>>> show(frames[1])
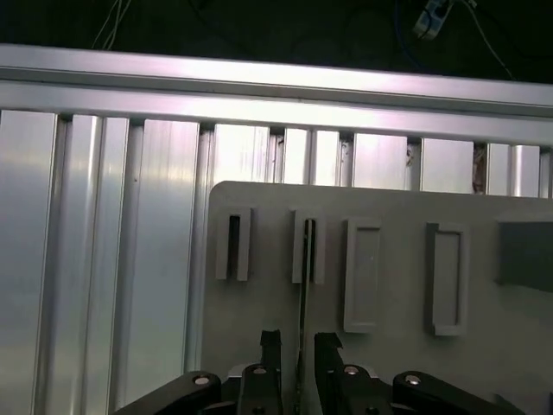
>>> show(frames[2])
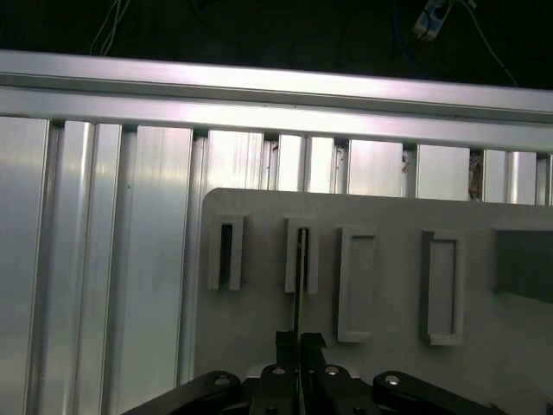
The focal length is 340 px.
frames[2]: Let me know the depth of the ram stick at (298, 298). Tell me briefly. The camera is 0.170 meters from the ram stick at (298, 298).
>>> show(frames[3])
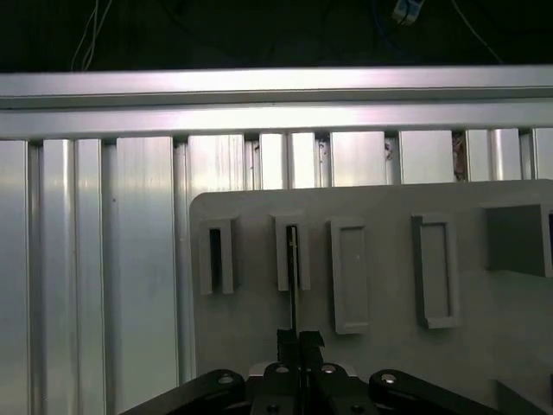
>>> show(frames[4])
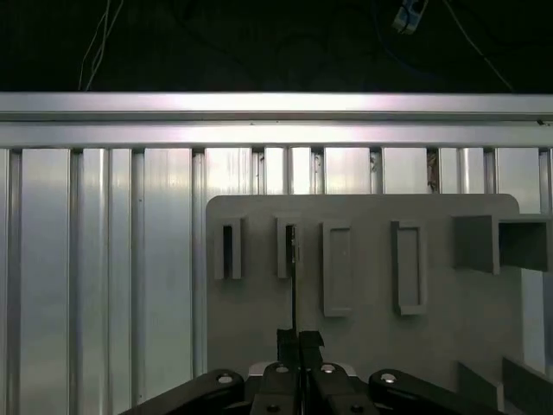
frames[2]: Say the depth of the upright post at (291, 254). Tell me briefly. Around 0.168 meters.
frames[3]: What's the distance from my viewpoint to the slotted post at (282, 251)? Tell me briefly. Estimated at 0.170 meters.
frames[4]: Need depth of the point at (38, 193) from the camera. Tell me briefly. Estimated at 0.222 meters.
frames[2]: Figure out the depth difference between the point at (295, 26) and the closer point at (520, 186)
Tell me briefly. 0.845 meters farther.
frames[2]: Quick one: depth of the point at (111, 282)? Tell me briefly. Its depth is about 0.188 meters.
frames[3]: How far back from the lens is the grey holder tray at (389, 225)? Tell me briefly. I'd estimate 0.185 meters.
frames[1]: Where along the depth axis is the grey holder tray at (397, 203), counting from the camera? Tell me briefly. About 0.188 meters.
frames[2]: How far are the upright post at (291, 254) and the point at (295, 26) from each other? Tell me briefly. It comes to 1.056 meters.
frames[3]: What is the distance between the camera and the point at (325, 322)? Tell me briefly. 0.182 meters or so.
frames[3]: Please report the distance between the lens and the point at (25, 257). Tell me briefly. That's 0.185 meters.
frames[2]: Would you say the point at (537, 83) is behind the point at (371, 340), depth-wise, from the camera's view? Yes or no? yes
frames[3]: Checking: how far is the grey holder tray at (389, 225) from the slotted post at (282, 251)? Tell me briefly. Best guess: 0.061 meters.
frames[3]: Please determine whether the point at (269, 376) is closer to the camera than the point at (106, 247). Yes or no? yes
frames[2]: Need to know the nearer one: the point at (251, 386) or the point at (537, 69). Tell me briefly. Closer: the point at (251, 386)
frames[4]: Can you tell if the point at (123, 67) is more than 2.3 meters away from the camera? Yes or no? no
